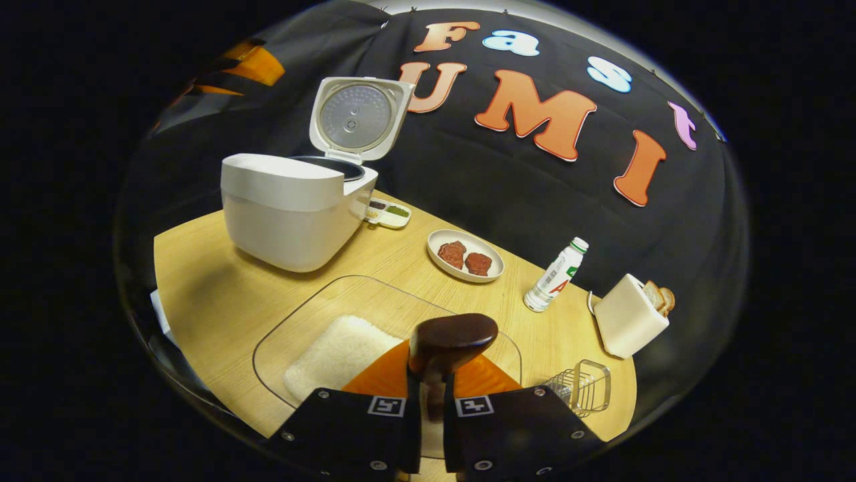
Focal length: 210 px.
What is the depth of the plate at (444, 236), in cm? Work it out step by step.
Physical size ≈ 20.6 cm
Edges: (428, 238), (500, 274)
Apparent size = √((500 − 428)² + (274 − 238)²) = 80 px
Depth = focal length × physical size / apparent size = 210 × 20.6 / 80 = 54.1 cm
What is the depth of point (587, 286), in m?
0.64
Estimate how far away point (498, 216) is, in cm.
70.2
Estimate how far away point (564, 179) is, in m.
0.56
